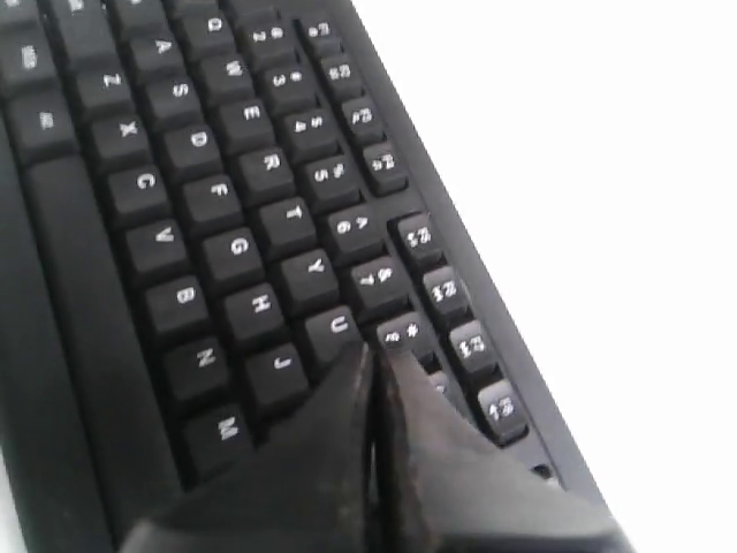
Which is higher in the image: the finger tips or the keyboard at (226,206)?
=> the keyboard at (226,206)
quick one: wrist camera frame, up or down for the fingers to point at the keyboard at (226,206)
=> up
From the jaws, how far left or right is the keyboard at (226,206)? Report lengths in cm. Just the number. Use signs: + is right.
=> -4.5
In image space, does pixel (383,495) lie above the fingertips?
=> no
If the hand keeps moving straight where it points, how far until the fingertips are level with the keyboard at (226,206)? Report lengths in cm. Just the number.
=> 6.9
